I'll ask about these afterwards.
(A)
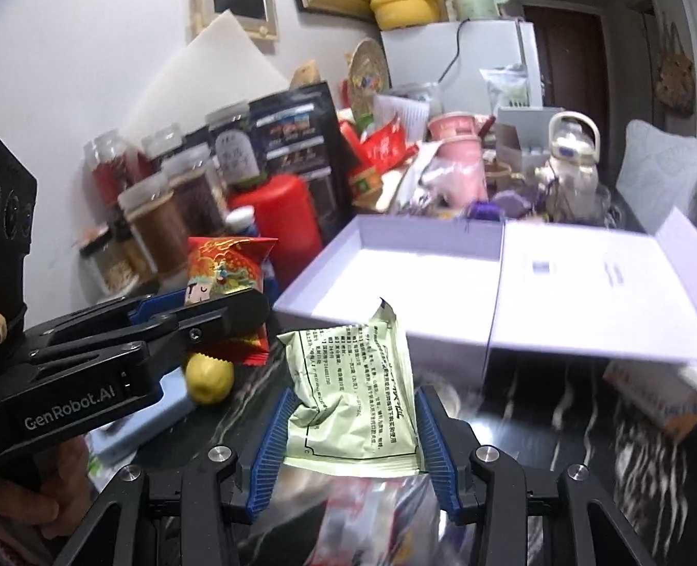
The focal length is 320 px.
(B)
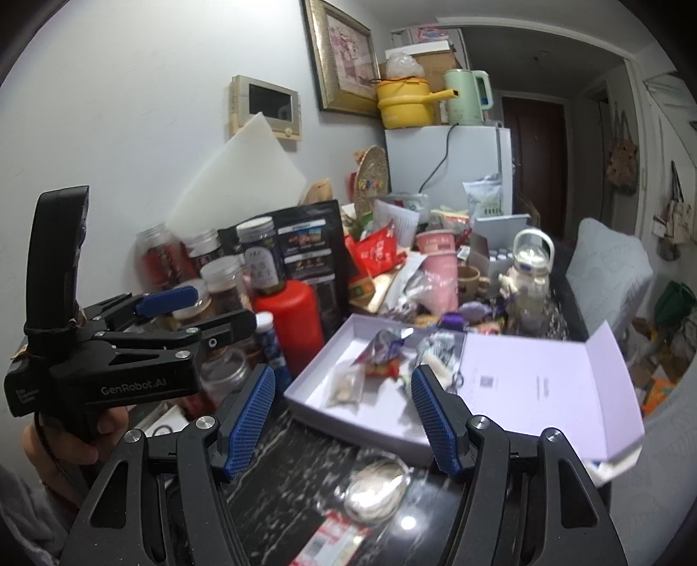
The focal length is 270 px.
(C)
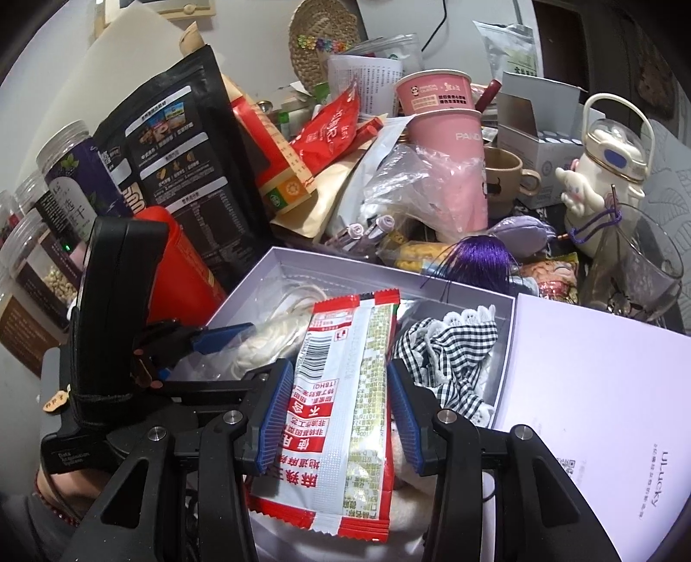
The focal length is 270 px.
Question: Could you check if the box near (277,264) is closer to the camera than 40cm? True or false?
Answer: True

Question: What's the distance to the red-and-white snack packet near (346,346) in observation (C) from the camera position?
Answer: About 12.9cm

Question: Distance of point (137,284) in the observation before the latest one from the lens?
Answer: About 37.7cm

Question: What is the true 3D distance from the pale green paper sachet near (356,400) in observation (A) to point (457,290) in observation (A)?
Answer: About 29.2cm

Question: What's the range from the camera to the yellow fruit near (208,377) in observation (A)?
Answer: About 28.6cm

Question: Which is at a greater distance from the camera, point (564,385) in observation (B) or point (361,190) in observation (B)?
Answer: Point (361,190) in observation (B)

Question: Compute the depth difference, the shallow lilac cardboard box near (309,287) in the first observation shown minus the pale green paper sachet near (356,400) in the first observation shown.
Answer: About 27.4cm

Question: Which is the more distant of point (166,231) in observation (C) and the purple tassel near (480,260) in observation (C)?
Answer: The purple tassel near (480,260) in observation (C)

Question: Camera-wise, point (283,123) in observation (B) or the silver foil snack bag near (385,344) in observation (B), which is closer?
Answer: The silver foil snack bag near (385,344) in observation (B)

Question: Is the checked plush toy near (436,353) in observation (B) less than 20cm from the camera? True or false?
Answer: False

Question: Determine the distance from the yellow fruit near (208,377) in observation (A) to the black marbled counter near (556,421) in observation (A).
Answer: About 33.0cm

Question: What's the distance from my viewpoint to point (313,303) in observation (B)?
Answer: About 43.8cm

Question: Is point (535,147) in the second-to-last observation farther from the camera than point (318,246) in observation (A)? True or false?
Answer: True

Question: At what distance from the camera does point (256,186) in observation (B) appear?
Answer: About 54.8cm

